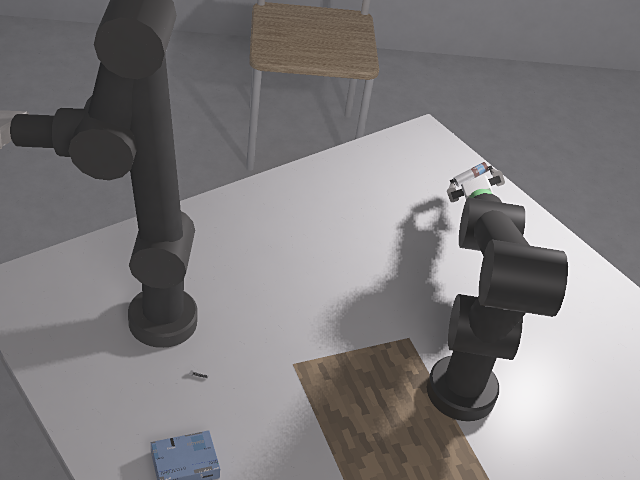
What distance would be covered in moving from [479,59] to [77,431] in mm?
3115

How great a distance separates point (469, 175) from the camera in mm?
1818

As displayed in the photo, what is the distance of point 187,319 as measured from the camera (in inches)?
61.34

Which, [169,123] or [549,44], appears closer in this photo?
[169,123]

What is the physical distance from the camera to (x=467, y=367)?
145.8 cm

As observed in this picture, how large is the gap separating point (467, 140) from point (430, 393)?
89.19 inches

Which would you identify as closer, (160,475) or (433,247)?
(160,475)

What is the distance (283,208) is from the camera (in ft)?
6.054

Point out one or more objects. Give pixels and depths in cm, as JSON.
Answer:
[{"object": "box", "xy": [186, 458], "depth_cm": 137.1}]

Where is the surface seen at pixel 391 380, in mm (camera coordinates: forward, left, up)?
(1557, -121, -238)

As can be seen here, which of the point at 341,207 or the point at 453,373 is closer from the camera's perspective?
the point at 453,373

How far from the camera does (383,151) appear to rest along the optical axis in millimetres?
2020

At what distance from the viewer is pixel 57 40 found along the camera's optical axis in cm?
384.0

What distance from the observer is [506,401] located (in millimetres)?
1553

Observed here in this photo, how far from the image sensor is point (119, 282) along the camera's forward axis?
1649mm

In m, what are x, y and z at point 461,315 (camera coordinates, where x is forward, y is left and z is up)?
(1.396, -0.215, -0.114)

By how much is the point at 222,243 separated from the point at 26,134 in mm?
536

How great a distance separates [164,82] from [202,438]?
0.539m
